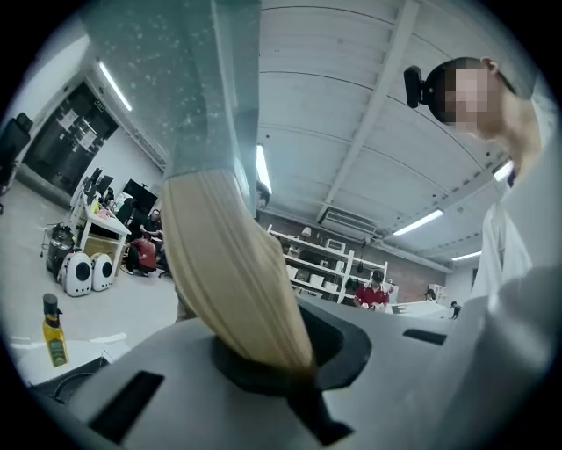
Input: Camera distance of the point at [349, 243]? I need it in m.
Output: The distance between the lens and the point at [349, 243] is 3.307 metres.
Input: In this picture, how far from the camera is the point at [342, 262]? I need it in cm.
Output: The distance between the lens and the point at [342, 262] is 277.0 centimetres.
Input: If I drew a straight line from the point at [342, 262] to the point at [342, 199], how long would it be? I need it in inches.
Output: The distance of the point at [342, 262] from the point at [342, 199] is about 55.1 inches.
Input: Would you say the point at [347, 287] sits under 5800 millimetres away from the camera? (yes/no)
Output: yes
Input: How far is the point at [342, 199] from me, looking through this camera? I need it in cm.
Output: Along the camera's viewing axis, the point at [342, 199] is 267.1 centimetres out.
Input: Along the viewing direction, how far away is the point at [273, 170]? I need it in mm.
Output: In this image, the depth of the point at [273, 170] is roughly 2590 millimetres.
